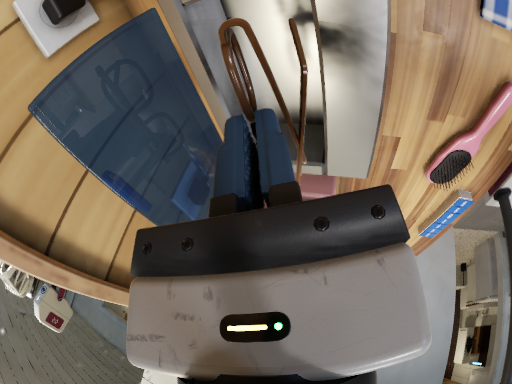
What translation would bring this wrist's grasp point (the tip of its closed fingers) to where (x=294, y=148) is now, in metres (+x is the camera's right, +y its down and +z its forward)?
(0.042, -0.016, 0.113)

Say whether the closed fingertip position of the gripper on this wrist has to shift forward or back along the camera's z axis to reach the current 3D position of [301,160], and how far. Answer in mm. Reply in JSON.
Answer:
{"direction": "forward", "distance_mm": 22}

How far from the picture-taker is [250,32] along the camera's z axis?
3.06 inches

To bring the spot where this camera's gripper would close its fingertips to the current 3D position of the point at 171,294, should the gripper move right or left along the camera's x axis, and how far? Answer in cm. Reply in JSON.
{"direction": "left", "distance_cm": 2.7}

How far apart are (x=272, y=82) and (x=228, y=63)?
0.080 ft

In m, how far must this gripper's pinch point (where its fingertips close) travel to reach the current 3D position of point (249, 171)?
0.035

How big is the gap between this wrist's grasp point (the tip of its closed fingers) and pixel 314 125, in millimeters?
150

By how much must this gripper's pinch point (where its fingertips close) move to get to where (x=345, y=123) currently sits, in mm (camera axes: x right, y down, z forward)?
(72, -23, 38)

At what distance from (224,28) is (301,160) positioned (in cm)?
9.8

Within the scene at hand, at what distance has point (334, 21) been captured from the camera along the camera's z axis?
0.099 metres

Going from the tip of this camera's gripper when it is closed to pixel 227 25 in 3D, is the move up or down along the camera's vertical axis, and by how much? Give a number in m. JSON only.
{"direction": "up", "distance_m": 0.037}

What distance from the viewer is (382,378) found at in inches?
48.95

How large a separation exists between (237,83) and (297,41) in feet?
0.122

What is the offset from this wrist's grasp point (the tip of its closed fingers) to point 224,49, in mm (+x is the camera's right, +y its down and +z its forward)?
(-15, -30, -44)

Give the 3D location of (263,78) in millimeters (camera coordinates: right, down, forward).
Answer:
(8, -122, 220)

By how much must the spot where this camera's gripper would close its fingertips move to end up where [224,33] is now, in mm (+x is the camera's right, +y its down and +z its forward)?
(-14, -35, -50)

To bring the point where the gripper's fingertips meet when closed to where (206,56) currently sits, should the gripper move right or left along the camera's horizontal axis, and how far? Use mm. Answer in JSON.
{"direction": "left", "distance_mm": 39}

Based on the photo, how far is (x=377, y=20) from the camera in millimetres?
88

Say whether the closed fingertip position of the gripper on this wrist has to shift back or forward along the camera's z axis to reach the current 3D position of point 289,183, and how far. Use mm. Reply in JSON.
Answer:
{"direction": "back", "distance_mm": 48}

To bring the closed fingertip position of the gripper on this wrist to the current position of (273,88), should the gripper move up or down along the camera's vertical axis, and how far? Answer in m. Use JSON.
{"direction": "up", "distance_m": 0.020}
